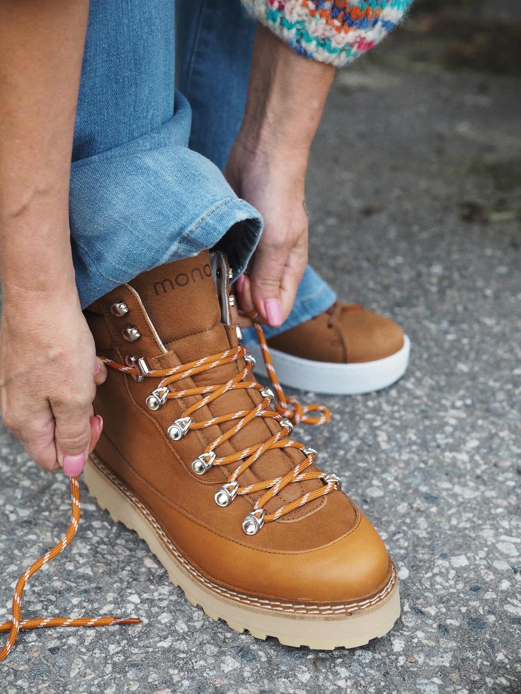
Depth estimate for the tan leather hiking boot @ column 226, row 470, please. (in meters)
0.651 metres
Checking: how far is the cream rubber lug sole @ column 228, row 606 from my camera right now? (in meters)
0.643 metres
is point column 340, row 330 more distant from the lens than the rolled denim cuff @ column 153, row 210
Yes
